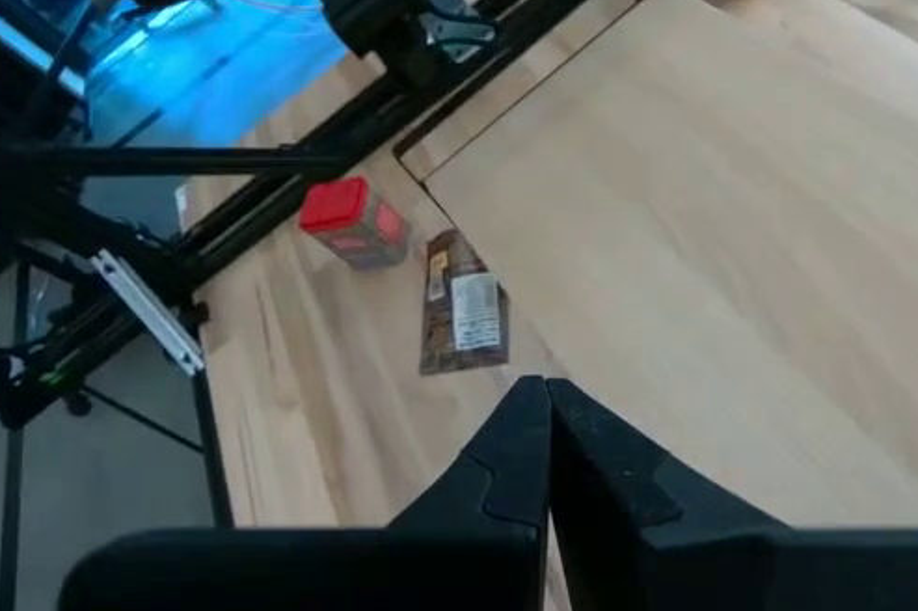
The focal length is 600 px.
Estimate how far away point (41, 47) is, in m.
2.804
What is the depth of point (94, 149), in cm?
54.7
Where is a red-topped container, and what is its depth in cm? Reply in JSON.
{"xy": [352, 220], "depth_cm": 50.8}
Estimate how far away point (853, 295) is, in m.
0.249
